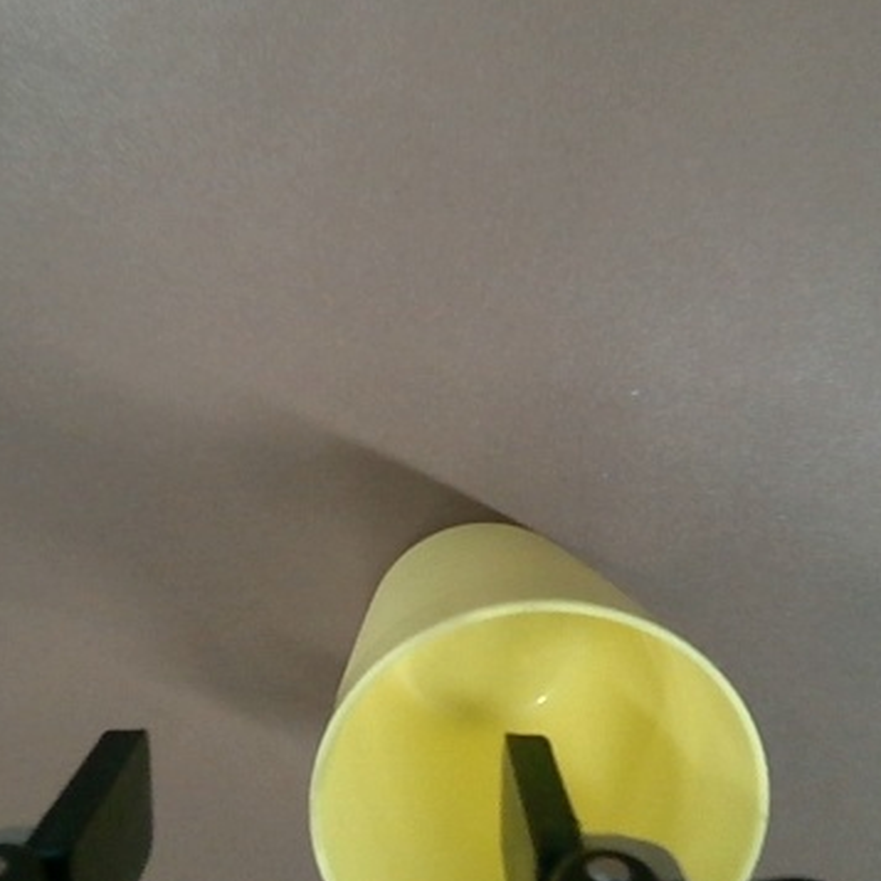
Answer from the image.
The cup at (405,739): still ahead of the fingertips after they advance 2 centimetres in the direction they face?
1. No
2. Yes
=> 2
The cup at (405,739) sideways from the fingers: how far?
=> 1.5 centimetres to the right.
